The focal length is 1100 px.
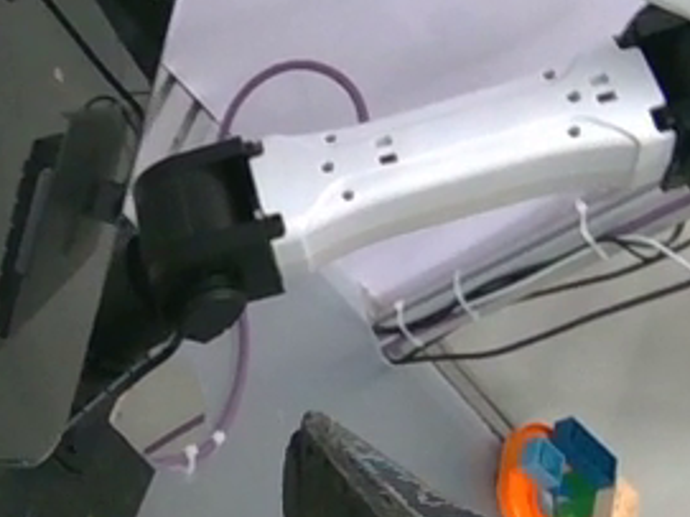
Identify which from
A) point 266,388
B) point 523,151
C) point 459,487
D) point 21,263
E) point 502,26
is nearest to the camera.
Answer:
point 21,263

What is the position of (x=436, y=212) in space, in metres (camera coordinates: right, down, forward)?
(0.042, -0.022, 0.577)

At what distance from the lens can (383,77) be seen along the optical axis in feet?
2.833

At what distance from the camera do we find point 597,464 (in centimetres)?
103.9

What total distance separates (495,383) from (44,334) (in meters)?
0.961

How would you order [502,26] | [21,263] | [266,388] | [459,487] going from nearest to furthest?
1. [21,263]
2. [266,388]
3. [502,26]
4. [459,487]

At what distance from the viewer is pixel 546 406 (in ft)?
3.870

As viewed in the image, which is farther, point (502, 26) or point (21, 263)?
point (502, 26)

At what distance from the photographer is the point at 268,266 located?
1.846ft

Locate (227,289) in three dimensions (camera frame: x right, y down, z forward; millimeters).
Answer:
(-59, 15, 555)

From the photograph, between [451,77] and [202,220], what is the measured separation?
1.161ft

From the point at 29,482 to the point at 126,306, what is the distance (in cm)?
10.5

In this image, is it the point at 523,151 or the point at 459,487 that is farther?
the point at 459,487

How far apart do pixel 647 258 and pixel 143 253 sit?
1.460ft

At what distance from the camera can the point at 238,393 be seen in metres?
0.744

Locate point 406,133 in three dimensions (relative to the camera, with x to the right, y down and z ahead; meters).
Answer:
(0.027, -0.061, 0.570)

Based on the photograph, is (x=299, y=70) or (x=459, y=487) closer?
(x=299, y=70)

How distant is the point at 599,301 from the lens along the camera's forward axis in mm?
908

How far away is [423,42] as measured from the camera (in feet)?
2.768

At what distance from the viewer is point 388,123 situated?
22.74 inches

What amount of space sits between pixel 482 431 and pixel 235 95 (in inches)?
14.67

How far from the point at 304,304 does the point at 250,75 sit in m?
0.184

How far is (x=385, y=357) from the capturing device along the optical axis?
37.01 inches
